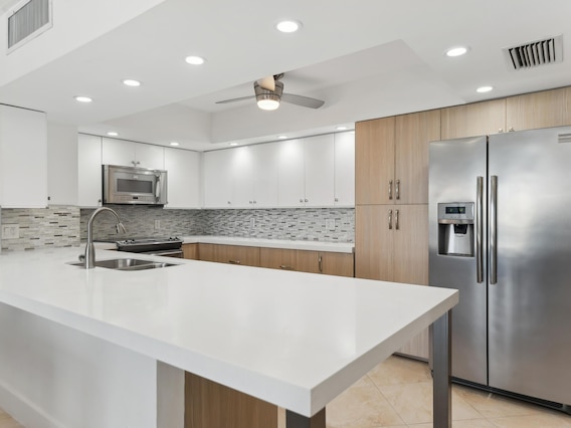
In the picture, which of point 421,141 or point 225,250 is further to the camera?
point 225,250

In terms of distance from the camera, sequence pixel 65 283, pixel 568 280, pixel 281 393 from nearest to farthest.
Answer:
pixel 281 393, pixel 65 283, pixel 568 280

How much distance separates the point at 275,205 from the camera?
14.8ft

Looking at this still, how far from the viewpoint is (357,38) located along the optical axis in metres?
1.78

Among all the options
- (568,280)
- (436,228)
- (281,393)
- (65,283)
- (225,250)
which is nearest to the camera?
(281,393)

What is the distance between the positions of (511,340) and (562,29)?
1868 mm

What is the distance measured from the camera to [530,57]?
2070 millimetres

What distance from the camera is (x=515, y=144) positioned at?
2.46m

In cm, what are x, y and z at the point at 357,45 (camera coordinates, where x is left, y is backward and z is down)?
(-35, -186, -83)

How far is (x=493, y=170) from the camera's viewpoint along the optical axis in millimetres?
2543

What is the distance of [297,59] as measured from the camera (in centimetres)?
206

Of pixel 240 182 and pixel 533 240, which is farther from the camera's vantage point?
pixel 240 182

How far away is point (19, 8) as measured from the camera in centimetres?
234

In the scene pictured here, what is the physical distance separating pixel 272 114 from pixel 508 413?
337 centimetres

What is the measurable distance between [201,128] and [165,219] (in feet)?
4.67

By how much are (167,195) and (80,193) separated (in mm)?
1012

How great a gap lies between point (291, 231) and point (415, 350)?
6.94ft

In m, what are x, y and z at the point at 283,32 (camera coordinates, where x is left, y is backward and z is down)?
(0.01, -1.74, -0.83)

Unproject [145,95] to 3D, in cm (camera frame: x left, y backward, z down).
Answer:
(100, -275, -85)

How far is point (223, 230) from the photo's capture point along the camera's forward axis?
5583mm

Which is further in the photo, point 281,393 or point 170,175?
point 170,175

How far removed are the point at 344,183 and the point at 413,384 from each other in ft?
6.45

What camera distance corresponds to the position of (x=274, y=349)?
36.5 inches
